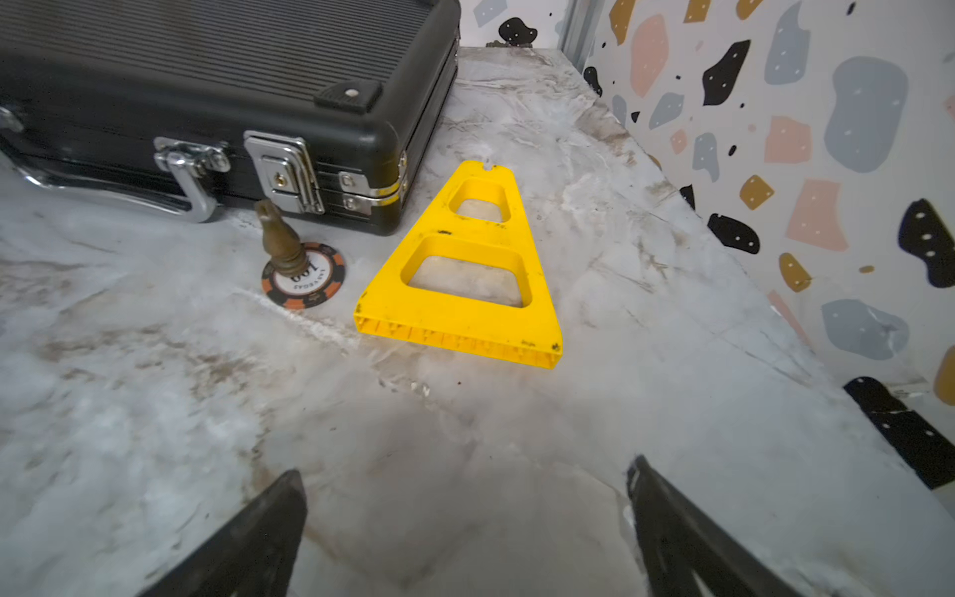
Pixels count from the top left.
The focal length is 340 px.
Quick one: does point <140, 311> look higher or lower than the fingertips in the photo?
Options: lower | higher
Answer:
higher
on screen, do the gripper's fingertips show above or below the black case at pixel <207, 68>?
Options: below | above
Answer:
below
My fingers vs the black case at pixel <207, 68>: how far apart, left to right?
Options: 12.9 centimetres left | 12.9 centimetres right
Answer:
12.9 centimetres left
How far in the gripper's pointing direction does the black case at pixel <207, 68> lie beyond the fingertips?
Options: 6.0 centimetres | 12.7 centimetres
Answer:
12.7 centimetres
